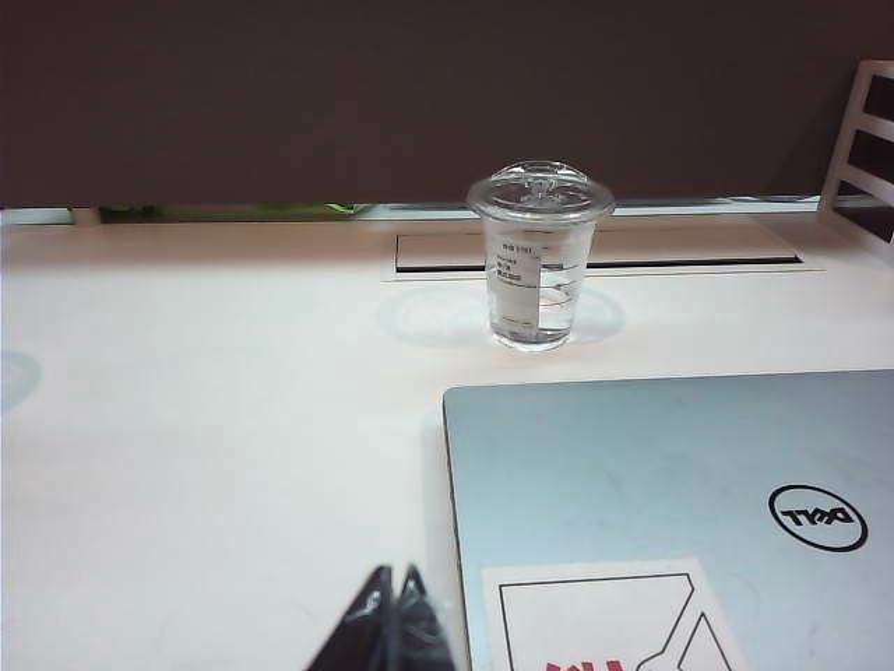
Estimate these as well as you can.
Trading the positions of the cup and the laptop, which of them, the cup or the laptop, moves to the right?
The cup

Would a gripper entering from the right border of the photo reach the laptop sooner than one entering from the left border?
Yes

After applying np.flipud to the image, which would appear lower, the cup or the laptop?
The cup

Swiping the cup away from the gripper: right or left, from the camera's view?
Right

